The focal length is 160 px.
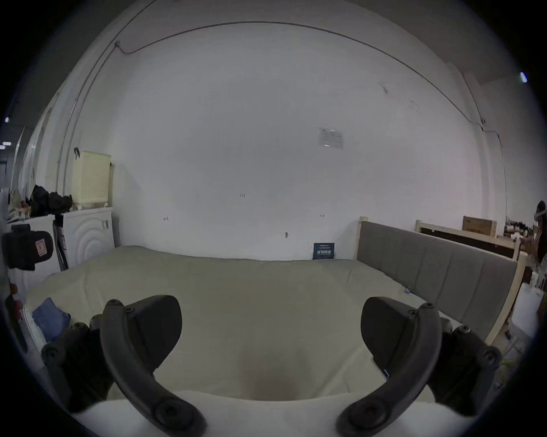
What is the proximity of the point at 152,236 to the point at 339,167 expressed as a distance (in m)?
1.653

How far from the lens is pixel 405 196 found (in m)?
1.247

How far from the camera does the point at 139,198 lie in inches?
42.83

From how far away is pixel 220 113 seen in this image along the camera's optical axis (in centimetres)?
106.5

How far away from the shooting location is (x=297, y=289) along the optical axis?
73.8cm

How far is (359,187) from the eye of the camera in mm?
1211

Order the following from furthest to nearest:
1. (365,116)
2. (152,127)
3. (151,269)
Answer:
(365,116), (152,127), (151,269)

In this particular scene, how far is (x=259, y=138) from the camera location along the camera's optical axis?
3.658 ft

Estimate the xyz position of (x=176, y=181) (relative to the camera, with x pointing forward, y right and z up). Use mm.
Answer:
(1099, -762, 293)

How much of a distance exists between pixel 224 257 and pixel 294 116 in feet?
4.058

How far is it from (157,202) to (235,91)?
1.120 m

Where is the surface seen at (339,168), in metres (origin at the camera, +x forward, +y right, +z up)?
(1.184, 0.527, 0.406)

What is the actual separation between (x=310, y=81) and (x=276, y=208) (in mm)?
1199

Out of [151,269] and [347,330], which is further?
[151,269]

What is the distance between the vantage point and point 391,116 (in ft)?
3.807

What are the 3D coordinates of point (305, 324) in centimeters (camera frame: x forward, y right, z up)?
(48.3, 11.1, -37.0)

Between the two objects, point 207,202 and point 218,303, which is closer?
point 218,303

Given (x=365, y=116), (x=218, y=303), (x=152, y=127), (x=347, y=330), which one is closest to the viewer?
(x=347, y=330)

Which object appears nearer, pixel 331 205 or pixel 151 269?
pixel 151 269

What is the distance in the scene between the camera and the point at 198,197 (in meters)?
1.126

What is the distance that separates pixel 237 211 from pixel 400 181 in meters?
1.532

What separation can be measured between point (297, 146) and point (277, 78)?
2.272 feet

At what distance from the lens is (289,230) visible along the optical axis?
1.202 m
